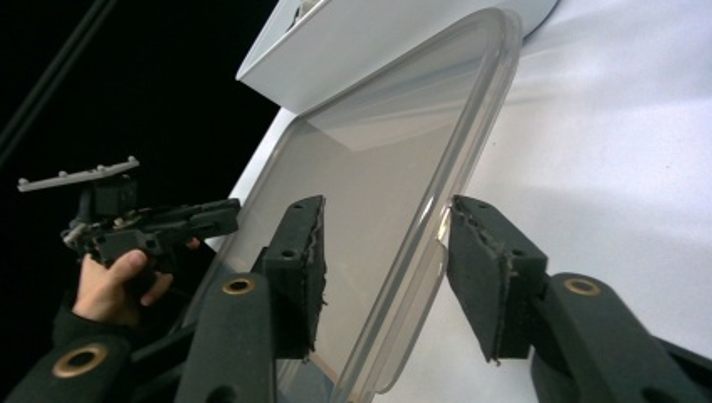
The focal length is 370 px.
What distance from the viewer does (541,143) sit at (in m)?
0.136

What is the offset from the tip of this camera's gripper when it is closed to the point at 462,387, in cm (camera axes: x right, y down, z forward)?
(2.5, 5.2, 0.3)

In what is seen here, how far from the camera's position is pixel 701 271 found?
0.085 metres

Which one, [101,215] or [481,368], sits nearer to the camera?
[481,368]

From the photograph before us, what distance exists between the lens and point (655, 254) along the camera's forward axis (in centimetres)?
9.3

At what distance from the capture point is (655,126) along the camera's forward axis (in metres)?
0.107

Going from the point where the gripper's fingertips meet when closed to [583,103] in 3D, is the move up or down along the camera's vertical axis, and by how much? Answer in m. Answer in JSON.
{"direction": "up", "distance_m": 0.042}

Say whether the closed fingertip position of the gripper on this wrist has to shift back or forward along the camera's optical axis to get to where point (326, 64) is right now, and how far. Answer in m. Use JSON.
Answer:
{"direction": "forward", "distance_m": 0.142}

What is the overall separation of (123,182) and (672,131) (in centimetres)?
39.3

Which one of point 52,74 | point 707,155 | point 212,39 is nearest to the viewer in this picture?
point 707,155

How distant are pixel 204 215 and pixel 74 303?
0.148 metres

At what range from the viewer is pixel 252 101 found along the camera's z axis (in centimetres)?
121.1

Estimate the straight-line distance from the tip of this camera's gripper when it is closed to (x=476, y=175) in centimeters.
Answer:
6.2

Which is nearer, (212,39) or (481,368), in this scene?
(481,368)

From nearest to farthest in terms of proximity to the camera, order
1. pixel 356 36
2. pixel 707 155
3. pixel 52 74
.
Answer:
pixel 707 155 < pixel 356 36 < pixel 52 74

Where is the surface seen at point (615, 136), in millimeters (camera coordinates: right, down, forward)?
(83, -21, 116)

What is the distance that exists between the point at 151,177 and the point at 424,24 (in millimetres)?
1117

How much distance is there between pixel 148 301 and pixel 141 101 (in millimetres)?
926

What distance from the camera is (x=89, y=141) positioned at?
1013 mm

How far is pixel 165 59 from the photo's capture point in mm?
1084

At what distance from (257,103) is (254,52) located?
0.881 metres

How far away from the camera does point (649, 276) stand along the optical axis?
0.301 ft

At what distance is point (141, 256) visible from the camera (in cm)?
31.5

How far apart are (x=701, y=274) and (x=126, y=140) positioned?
1239mm

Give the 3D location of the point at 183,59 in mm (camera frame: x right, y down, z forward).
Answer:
(-521, -432, 1105)

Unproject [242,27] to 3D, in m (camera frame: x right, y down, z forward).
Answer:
(-0.361, -0.558, 1.168)

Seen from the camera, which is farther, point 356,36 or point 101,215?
point 101,215
